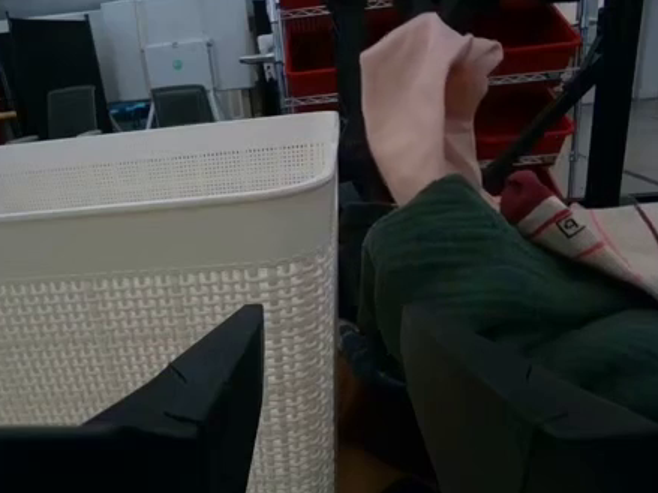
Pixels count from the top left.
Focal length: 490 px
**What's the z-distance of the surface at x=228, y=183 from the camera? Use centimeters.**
Depth: 43.1 centimeters.

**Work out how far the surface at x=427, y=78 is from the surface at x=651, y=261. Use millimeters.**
About 142 millimeters, straight-line.

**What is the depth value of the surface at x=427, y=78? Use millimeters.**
Estimated at 271 millimeters.

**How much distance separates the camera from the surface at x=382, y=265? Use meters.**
I'd say 0.209 meters.

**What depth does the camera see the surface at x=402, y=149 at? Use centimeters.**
26.8 centimeters.

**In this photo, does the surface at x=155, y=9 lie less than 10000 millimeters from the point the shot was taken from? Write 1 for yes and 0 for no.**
1

